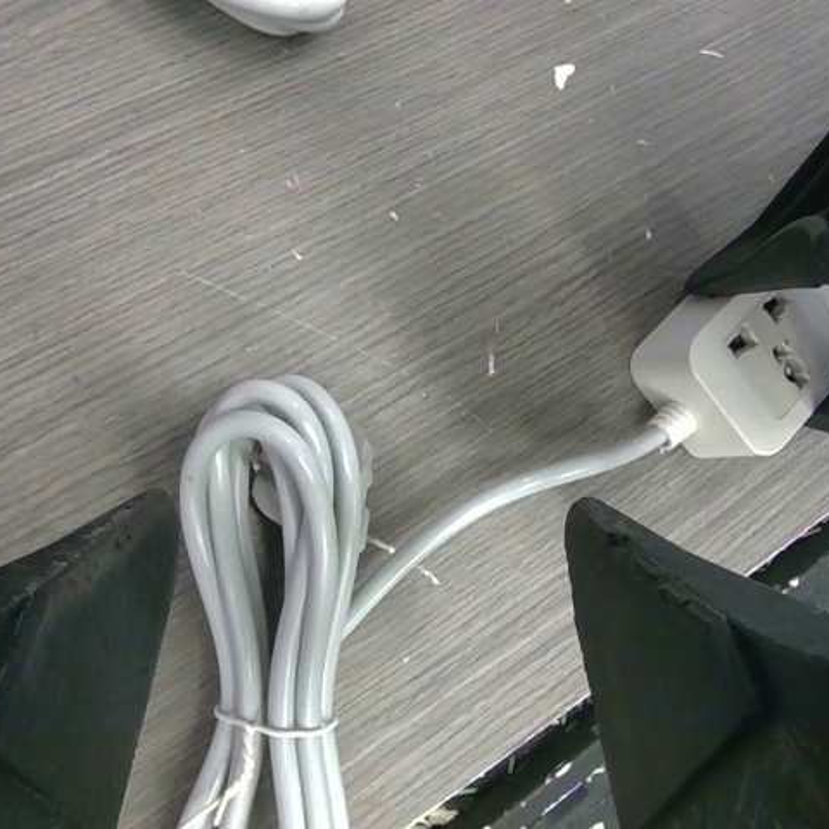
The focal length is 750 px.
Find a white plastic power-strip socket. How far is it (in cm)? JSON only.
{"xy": [745, 358], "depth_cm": 23.7}
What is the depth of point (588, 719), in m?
0.254
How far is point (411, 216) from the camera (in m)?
0.240
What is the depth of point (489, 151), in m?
0.249
